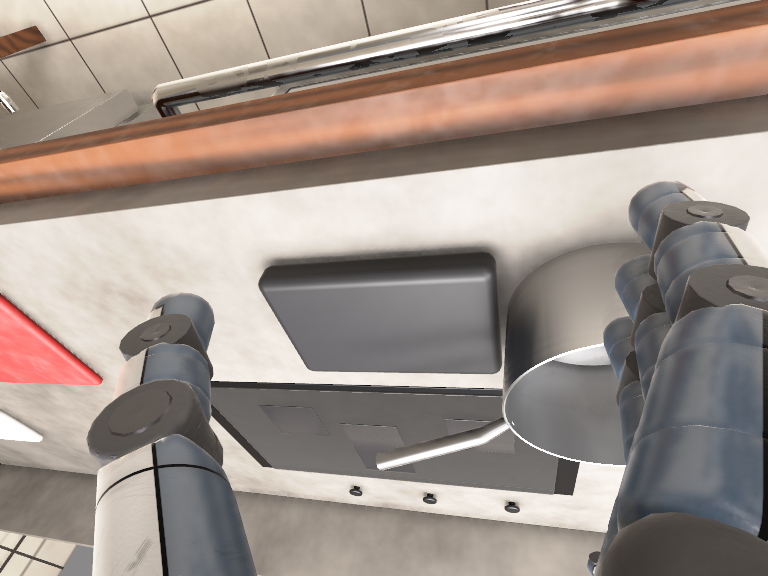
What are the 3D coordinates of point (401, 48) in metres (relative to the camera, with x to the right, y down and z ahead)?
(0.023, -0.310, 0.531)

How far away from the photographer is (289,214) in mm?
483

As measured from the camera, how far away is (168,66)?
1.31m

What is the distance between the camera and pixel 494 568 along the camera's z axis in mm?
1024

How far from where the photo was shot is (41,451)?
140.3 centimetres

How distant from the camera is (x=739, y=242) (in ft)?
0.26

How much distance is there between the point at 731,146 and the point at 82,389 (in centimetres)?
122.9

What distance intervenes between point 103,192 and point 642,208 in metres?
0.68

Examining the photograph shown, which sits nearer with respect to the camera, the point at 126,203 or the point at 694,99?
the point at 694,99

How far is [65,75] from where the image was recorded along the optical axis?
139.6 centimetres

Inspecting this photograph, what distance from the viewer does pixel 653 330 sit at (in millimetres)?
98

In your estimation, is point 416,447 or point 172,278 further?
point 172,278

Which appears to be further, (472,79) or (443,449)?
(443,449)

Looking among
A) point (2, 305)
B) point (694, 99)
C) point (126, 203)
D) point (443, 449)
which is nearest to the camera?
point (694, 99)

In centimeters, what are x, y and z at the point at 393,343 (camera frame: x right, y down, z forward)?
(1.3, 7.5, 55.1)

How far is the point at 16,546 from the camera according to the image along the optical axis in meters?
2.18

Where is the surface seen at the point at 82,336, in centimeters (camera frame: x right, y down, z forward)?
(-57.5, 9.2, 78.0)

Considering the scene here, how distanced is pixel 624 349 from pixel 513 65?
37.4 cm

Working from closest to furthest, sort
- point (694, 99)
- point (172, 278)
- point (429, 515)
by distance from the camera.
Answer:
point (694, 99) < point (172, 278) < point (429, 515)

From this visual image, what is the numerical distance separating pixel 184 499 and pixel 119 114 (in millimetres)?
1577

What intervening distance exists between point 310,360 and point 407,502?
28.29 inches

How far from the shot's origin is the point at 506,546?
1051 millimetres

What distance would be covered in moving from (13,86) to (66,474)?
4.665ft
